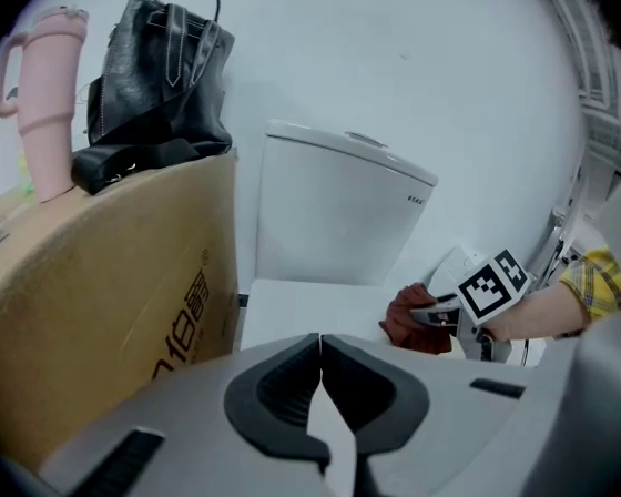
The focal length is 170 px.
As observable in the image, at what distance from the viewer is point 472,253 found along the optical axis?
0.596 meters

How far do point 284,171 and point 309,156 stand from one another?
0.047 meters

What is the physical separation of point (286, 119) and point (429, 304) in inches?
20.89

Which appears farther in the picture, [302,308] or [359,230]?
[359,230]

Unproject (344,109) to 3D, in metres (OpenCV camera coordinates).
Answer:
(0.085, -0.378, 0.374)

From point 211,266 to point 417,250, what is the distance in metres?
0.788

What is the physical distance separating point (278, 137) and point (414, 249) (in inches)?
27.76

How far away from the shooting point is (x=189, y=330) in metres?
0.237

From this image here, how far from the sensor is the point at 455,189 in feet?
1.735

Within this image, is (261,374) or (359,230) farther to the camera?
(359,230)

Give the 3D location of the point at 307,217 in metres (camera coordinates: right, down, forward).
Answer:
(-0.006, -0.058, 0.312)

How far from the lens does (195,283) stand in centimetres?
27.1

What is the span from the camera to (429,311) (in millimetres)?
219

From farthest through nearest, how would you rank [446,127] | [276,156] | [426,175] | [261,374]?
[446,127], [426,175], [276,156], [261,374]

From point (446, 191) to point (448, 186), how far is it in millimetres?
20

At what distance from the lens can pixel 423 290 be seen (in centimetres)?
25.2

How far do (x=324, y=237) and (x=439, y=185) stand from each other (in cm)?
54.3

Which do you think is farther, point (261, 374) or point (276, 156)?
point (276, 156)

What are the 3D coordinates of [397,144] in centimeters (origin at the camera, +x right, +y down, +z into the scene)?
(26.3, -32.5, 43.4)

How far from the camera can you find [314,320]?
0.945 ft

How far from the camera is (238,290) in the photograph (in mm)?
677

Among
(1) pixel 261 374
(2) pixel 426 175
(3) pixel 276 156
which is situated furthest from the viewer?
(2) pixel 426 175

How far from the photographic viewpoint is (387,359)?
66mm
